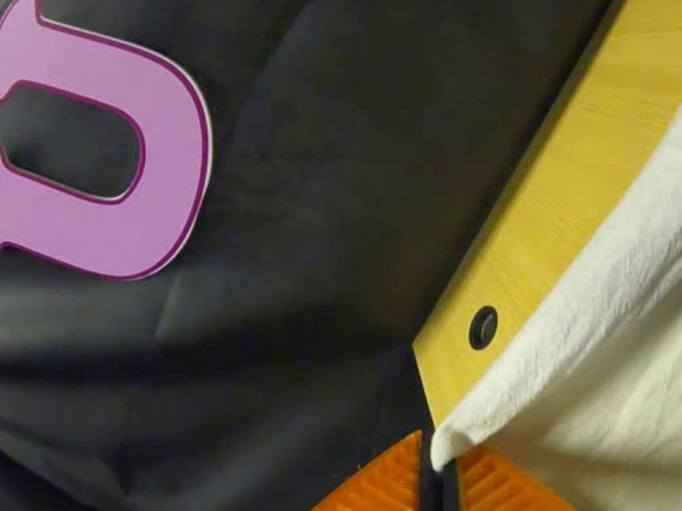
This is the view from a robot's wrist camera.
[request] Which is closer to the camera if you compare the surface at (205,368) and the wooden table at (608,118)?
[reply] Pretty sure it's the wooden table at (608,118).
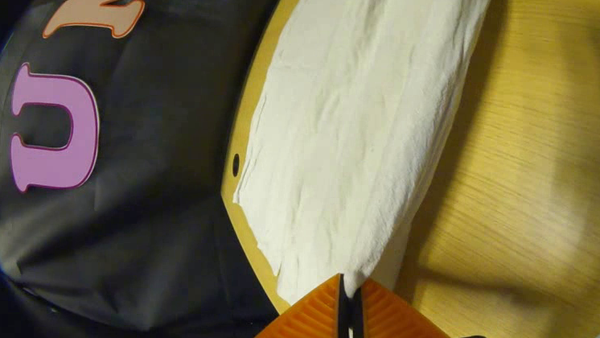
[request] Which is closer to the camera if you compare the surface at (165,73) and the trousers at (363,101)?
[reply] Pretty sure it's the trousers at (363,101).
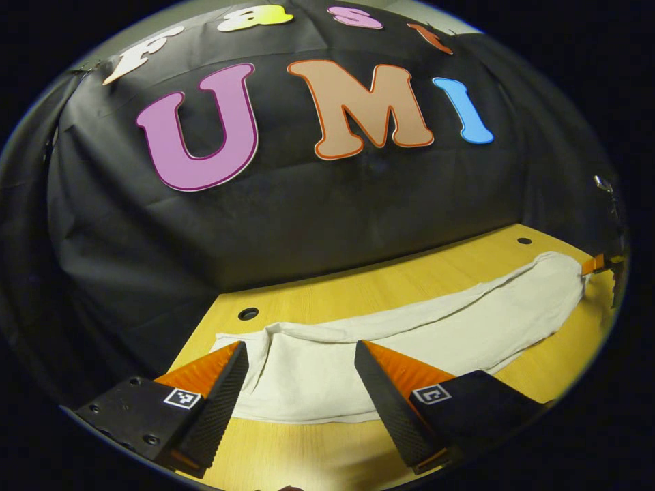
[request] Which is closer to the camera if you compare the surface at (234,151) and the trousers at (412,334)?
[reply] Pretty sure it's the trousers at (412,334).
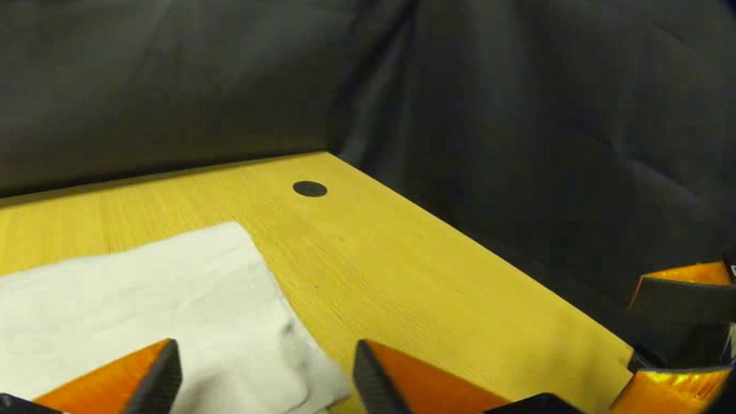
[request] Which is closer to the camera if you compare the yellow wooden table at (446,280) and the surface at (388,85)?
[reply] Pretty sure it's the yellow wooden table at (446,280).
